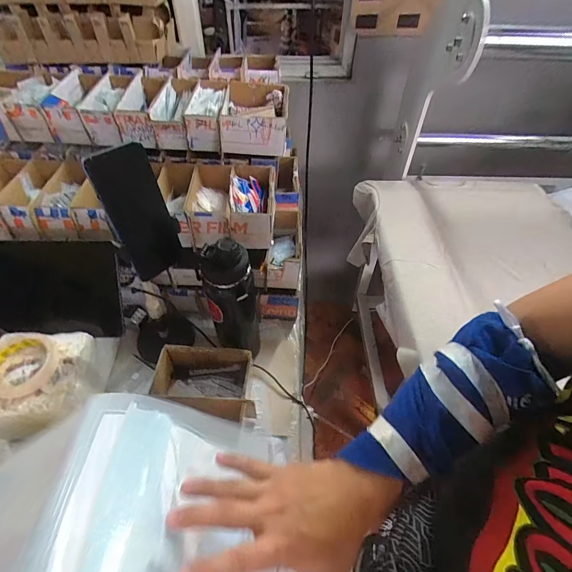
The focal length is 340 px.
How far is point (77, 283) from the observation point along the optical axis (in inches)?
23.15

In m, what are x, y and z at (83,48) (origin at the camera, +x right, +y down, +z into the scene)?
(-0.439, -0.516, 0.729)

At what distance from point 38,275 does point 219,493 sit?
485 millimetres

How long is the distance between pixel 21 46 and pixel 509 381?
105.7 cm

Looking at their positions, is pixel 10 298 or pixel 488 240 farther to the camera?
pixel 488 240

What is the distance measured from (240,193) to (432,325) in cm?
40.3

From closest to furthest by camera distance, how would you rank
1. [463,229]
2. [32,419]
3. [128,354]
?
[32,419], [128,354], [463,229]

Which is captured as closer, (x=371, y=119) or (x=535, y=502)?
(x=535, y=502)

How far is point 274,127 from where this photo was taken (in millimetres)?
649

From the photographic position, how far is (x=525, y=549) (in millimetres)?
219

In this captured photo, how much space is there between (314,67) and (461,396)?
94.3 cm

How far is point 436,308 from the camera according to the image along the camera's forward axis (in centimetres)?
57.2

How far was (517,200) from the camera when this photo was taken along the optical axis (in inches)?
31.83

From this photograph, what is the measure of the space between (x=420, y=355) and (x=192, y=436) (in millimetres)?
351

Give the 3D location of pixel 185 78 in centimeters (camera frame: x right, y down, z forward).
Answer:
(-22.7, -47.1, 76.4)

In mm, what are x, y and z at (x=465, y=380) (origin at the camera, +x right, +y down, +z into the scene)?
(158, 83, 296)

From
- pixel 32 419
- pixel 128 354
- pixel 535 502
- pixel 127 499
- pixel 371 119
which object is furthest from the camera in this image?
pixel 371 119

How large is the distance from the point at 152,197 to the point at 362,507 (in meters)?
0.410

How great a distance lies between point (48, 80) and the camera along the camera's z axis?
716mm

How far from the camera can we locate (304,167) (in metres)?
1.093

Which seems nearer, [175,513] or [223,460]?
[175,513]

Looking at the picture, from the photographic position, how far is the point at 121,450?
1.186 ft

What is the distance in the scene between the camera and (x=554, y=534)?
203mm
